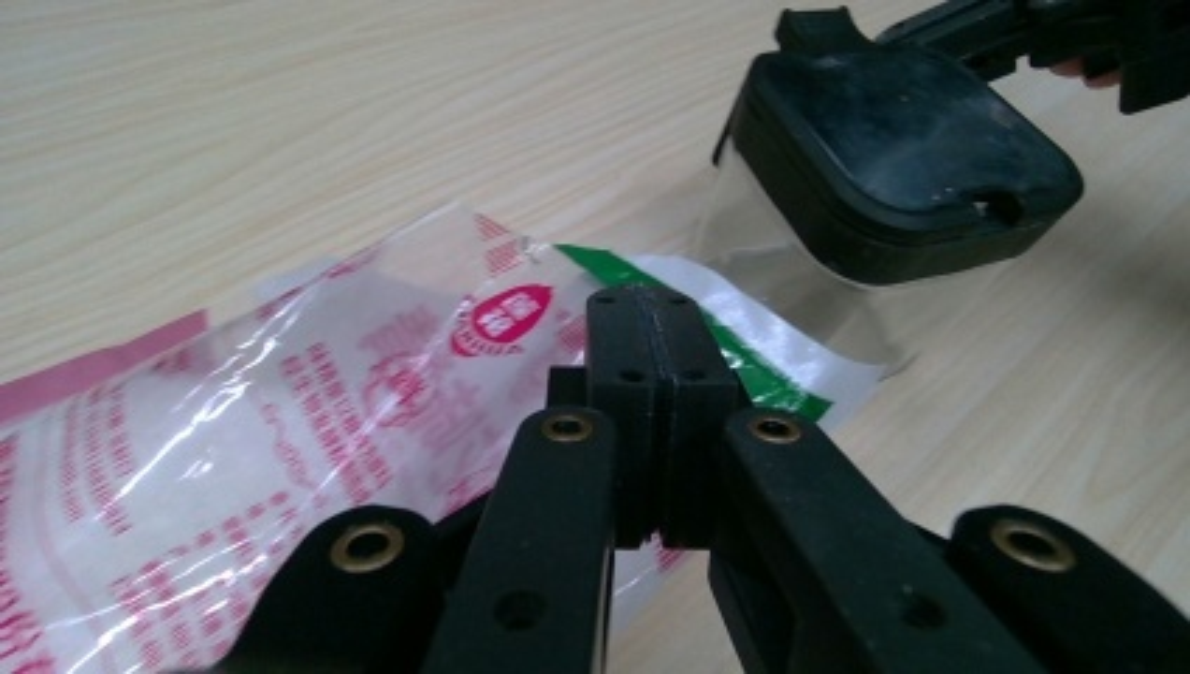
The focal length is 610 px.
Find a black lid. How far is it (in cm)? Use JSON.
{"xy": [916, 178], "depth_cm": 14.3}
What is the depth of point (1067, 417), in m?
0.22
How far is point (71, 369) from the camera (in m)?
0.18
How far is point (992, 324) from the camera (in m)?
0.24
